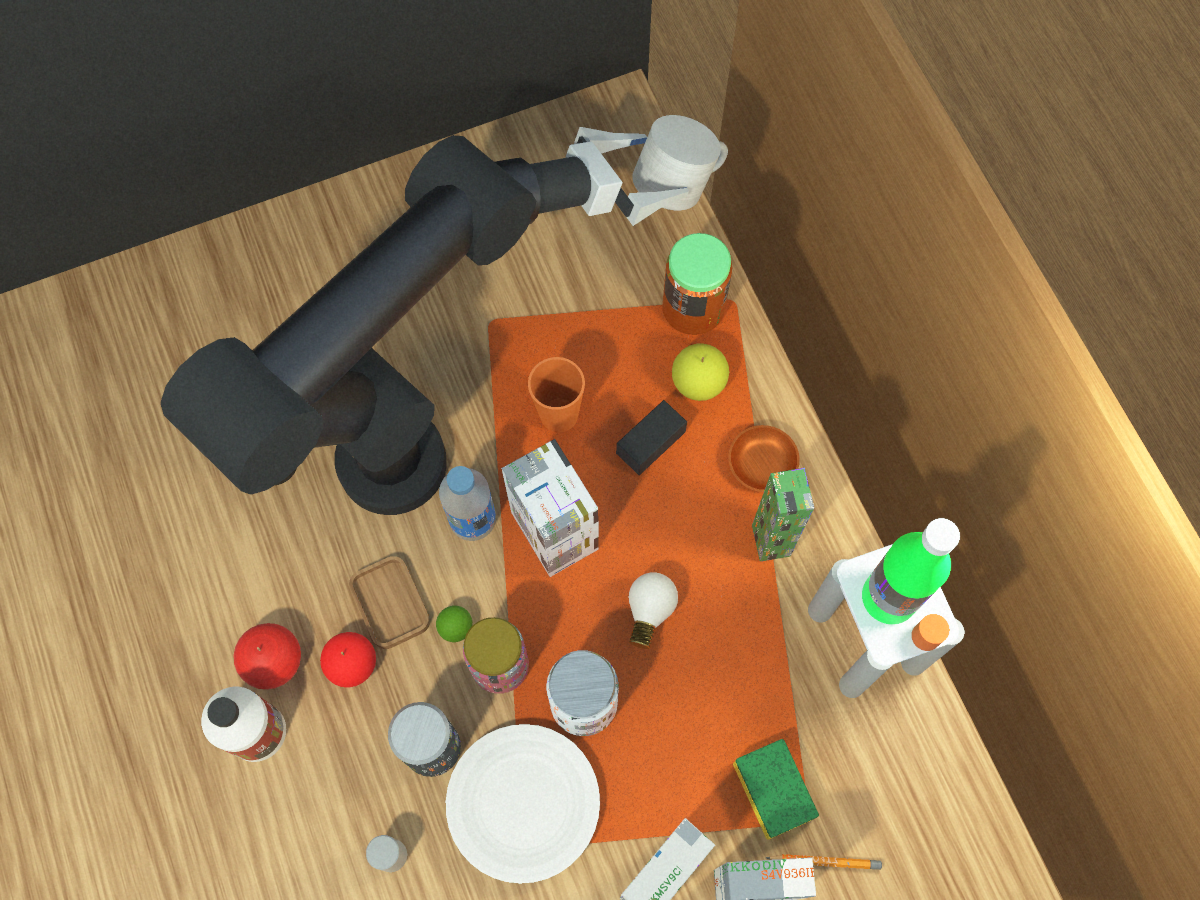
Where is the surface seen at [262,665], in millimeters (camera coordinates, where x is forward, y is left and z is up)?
(1484, 379, -242)

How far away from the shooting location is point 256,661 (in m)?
1.484

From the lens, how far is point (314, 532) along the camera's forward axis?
1.606 meters

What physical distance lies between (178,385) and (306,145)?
0.583m

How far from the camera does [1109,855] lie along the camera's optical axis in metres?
1.696

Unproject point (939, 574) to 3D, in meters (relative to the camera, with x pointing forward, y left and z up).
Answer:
(1.239, -0.318, -0.117)

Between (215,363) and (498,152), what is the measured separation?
2.277ft

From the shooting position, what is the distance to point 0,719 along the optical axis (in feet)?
5.020

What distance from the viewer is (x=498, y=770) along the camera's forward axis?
150.3 centimetres

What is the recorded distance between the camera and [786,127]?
182.8cm

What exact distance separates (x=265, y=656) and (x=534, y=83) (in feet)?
2.715

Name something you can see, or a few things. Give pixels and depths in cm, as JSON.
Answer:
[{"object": "can", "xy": [424, 739], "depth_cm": 140.0}, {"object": "sponge", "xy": [775, 789], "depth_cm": 146.3}]

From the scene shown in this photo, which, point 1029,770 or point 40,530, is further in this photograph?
point 1029,770

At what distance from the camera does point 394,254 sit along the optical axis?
1374 millimetres

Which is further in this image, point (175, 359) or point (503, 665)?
point (175, 359)

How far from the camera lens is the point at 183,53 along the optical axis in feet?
4.794

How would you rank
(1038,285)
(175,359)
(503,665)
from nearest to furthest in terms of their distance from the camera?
1. (1038,285)
2. (503,665)
3. (175,359)

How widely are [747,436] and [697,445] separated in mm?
63
